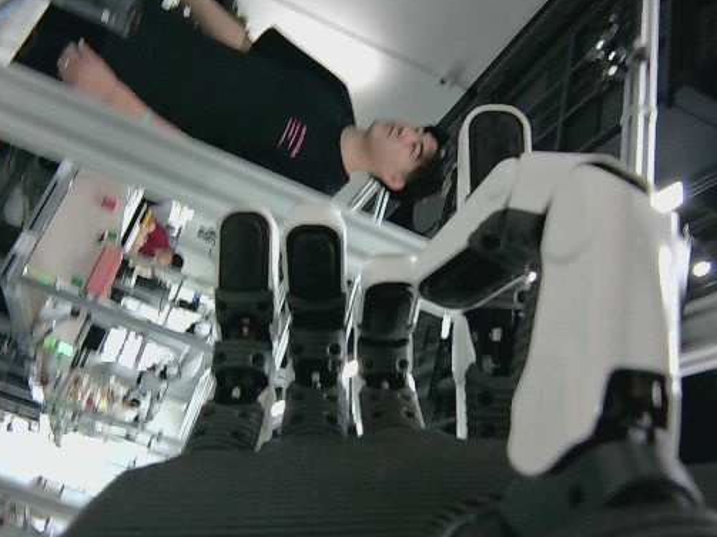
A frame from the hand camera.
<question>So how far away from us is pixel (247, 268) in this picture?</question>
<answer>Around 19.5 cm.</answer>
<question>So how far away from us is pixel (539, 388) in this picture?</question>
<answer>Around 9.7 cm.</answer>
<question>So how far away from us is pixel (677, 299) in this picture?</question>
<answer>Around 10.1 cm.</answer>
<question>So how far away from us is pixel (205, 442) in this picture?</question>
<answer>Around 16.0 cm.</answer>
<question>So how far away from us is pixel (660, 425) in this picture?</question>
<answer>Around 8.8 cm.</answer>
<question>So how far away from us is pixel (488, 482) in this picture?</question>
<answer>Around 10.0 cm.</answer>
